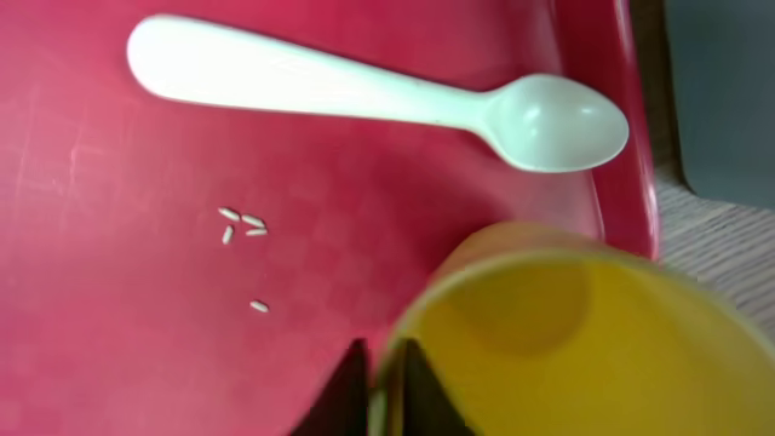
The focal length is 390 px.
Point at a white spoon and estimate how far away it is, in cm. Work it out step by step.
Pixel: (362, 98)
Edges: (127, 59), (627, 136)
Apparent size = √((627 − 127)² + (136 − 59)²) = 506 px
Physical size ≈ 15.9 cm
Distance from the camera = focal length × physical size ÷ apparent size = 390 × 15.9 ÷ 506 = 12.3 cm
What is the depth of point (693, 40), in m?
0.137
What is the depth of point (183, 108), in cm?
11.9
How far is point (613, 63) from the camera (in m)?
0.130
